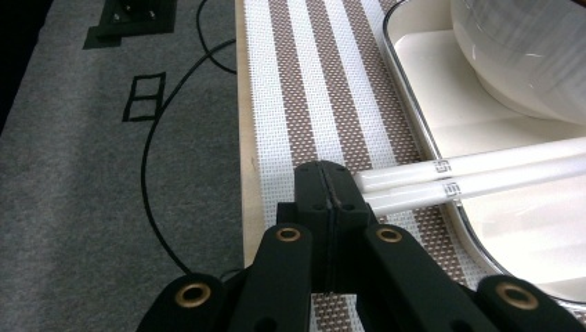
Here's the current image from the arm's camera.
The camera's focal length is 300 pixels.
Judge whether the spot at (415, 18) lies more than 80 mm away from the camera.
Yes.
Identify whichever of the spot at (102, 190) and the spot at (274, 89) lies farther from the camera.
The spot at (102, 190) is farther.
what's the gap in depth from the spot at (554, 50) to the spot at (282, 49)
The spot at (282, 49) sits 73 mm further back.
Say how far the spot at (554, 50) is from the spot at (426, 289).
Just about 89 mm.
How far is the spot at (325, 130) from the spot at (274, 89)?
35 mm or so.
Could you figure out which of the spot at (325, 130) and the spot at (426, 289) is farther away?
The spot at (325, 130) sits farther back.
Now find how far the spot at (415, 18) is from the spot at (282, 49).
Around 73 mm.
